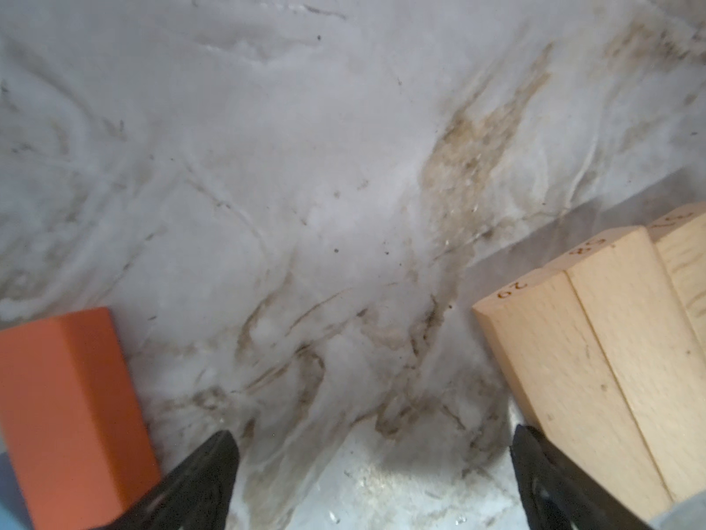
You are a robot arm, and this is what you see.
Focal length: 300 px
[request] distance from camera to point (65, 278)?
[reply] 10.7 centimeters
[request] depth of point (689, 77)
[reply] 8.7 centimeters
[request] Estimate the distance from the camera to point (668, 506).
[reply] 7.7 centimeters
[request] Quick one: point (73, 212) or point (564, 303), which is farther out from the camera?
[reply] point (73, 212)
